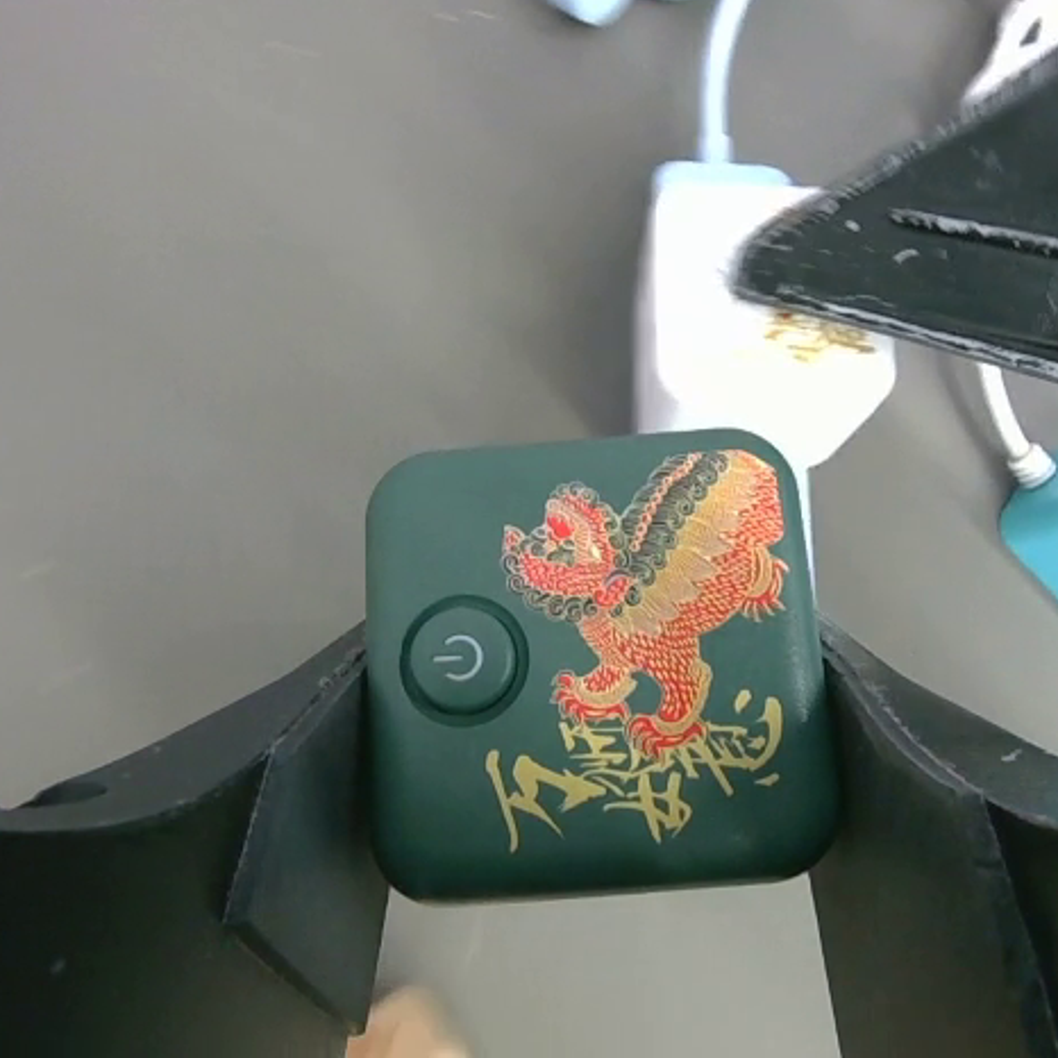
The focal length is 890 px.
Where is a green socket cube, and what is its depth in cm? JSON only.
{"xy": [595, 677], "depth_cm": 10.7}
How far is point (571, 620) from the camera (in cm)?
11.0
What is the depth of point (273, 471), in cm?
24.9
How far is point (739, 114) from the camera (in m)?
0.331
